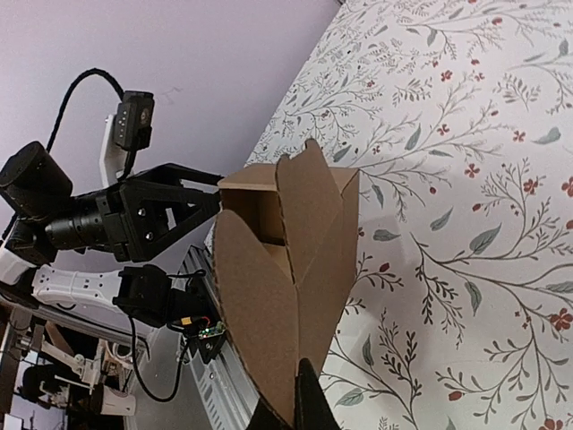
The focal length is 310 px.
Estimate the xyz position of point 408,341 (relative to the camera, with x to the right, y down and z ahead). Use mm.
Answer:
(98, 104, 220)

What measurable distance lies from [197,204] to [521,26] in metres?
0.386

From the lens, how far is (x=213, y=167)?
0.656 meters

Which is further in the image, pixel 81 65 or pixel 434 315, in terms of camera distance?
pixel 81 65

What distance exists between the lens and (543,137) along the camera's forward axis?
0.606 feet

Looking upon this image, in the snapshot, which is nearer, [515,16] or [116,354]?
[515,16]

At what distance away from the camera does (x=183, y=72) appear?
563 mm

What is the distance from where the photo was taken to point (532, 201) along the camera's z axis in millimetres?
181

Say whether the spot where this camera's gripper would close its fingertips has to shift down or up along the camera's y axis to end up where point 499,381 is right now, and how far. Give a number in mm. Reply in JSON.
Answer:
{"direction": "down", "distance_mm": 61}

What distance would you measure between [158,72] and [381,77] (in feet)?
1.426

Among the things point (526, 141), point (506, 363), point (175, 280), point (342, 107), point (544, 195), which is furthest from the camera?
point (175, 280)

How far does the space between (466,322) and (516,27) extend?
315 millimetres

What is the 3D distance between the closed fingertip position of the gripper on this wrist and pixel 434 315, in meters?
0.168

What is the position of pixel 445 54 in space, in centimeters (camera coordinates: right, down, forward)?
(19.3, -19.5, 30.6)

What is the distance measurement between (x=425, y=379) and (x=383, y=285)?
0.095 metres

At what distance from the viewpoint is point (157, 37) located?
20.23 inches

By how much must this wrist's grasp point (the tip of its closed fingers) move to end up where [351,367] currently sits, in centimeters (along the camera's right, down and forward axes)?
(5.7, 8.8, 15.7)

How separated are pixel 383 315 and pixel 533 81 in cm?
26.3

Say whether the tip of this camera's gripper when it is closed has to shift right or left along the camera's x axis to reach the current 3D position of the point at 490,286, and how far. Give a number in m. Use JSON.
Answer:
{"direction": "right", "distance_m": 0.148}

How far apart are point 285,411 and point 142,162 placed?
61.8 centimetres

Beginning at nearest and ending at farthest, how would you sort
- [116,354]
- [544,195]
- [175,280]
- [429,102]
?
[544,195] → [429,102] → [175,280] → [116,354]

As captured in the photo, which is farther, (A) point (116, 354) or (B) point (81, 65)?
(A) point (116, 354)

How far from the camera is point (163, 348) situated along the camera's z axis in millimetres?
590

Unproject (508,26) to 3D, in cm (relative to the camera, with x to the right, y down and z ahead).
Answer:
(25.1, -21.2, 23.9)

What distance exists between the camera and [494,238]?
19.7 centimetres

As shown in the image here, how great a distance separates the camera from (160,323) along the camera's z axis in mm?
431

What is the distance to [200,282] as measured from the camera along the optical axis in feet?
1.812
